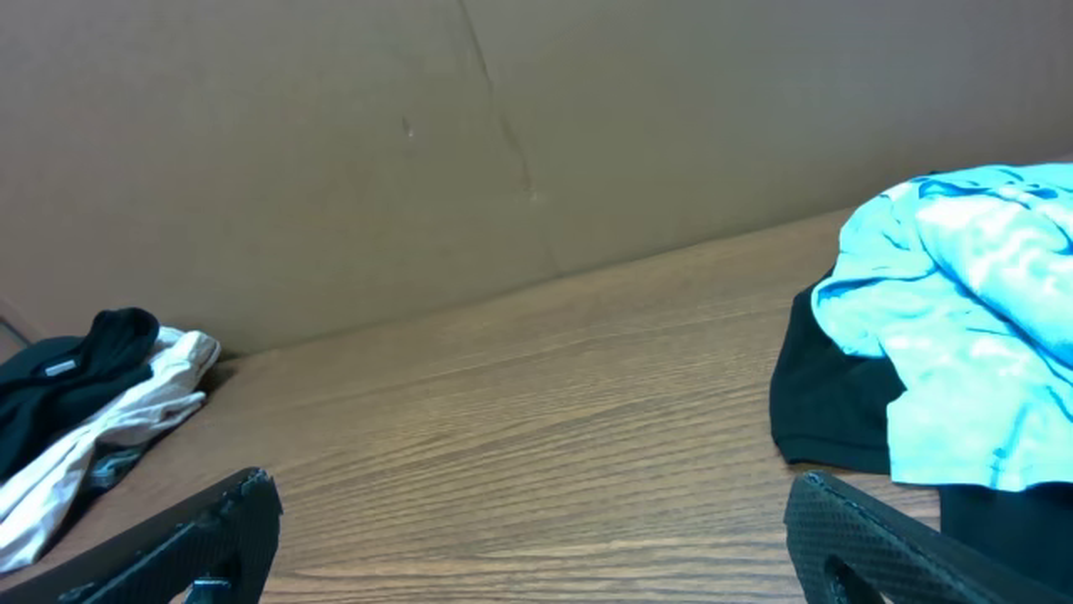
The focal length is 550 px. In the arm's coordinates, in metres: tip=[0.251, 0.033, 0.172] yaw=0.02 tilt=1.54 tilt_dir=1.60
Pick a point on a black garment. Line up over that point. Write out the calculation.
Black garment: pixel (847, 403)
Where the gripper would land: below the picture
Offset right in the picture ≈ 0.138 m
Offset up in the picture ≈ 0.197 m
Picture right, in the arm's axes = (cos(yaw), sin(yaw)) = (cos(0.02), sin(0.02)) = (1.000, 0.020)
Picture up, in the arm's axes = (-sin(yaw), cos(yaw)) = (-0.020, 1.000)
Move = offset right × picture right + offset up × picture up = 0.138 × (1.000, 0.020) + 0.197 × (-0.020, 1.000) = (0.134, 0.200) m
Target = tip + move = (0.251, 0.033) + (0.134, 0.200) = (0.385, 0.233) m
Length of the move = √(0.134² + 0.200²) = 0.241 m
Lined up before moving (within 0.02 m)? 0.241 ≥ 0.02, so no
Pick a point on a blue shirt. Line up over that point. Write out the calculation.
Blue shirt: pixel (983, 319)
Where the gripper would land: below the picture
Offset right in the picture ≈ 0.229 m
Offset up in the picture ≈ 0.218 m
Picture right, in the arm's axes = (cos(yaw), sin(yaw)) = (cos(0.02), sin(0.02)) = (1.000, 0.020)
Picture up, in the arm's axes = (-sin(yaw), cos(yaw)) = (-0.020, 1.000)
Move = offset right × picture right + offset up × picture up = 0.229 × (1.000, 0.020) + 0.218 × (-0.020, 1.000) = (0.225, 0.223) m
Target = tip + move = (0.251, 0.033) + (0.225, 0.223) = (0.476, 0.256) m
Length of the move = √(0.225² + 0.223²) = 0.317 m
Lined up before moving (within 0.02 m)? 0.317 ≥ 0.02, so no
